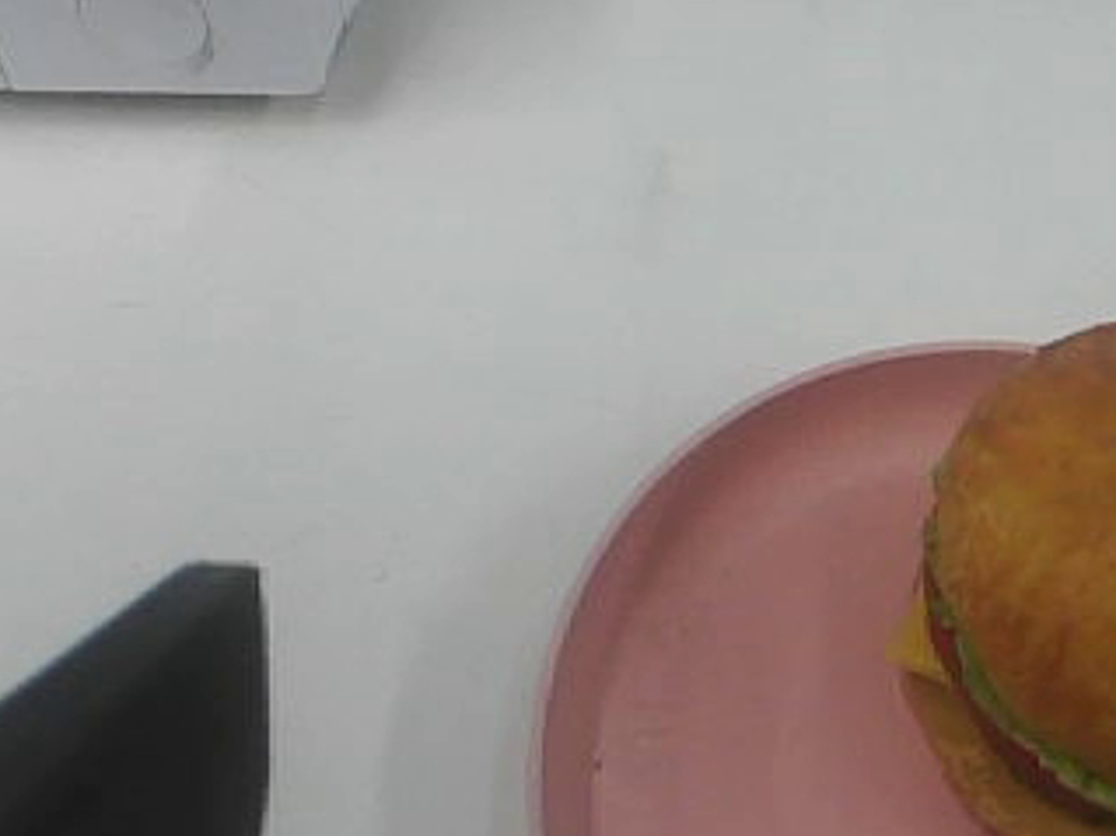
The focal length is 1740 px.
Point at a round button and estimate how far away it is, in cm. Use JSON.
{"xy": [138, 12], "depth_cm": 48.5}
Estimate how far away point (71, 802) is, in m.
0.08
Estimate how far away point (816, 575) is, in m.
0.41
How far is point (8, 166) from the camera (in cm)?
50.6
